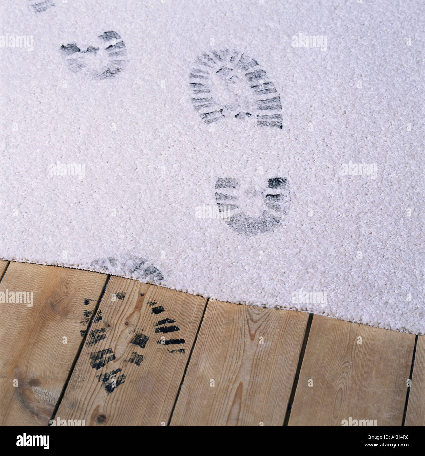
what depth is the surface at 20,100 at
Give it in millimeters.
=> 868
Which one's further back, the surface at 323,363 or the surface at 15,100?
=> surface at 15,100
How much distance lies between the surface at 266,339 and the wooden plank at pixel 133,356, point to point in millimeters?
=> 155
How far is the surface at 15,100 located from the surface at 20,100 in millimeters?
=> 7
